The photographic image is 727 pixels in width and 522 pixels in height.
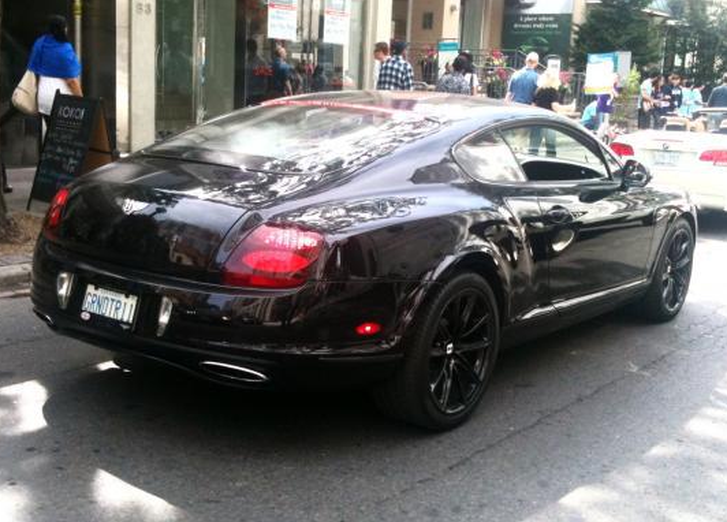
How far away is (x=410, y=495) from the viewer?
3686mm

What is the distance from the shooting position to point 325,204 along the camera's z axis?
3887mm

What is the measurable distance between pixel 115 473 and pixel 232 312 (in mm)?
814

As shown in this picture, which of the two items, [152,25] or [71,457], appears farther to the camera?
[152,25]

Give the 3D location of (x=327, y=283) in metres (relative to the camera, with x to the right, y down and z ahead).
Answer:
(-0.14, 0.09, 3.70)

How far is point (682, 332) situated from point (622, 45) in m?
24.2

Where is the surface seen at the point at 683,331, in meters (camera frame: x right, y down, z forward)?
(2.24, 0.49, 6.50)

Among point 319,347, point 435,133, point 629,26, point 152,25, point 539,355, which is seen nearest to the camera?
point 319,347

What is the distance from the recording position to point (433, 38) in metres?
25.1

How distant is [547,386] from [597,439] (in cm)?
75

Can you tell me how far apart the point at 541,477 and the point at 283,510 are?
1.15 meters

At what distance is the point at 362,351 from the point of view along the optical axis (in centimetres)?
384

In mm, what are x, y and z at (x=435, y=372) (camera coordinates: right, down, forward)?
(329, 511, 4254)

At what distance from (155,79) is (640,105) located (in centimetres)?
1384

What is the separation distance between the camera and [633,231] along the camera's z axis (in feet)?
19.0

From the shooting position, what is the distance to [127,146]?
12.8 m

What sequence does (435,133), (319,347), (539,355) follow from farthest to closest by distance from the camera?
(539,355)
(435,133)
(319,347)

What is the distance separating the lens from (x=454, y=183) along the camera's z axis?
4442mm

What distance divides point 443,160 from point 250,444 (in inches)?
63.9

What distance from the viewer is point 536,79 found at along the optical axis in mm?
14271

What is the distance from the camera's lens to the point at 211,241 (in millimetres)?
3728

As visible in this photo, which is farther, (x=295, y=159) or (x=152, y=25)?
(x=152, y=25)

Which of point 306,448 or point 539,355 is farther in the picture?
point 539,355
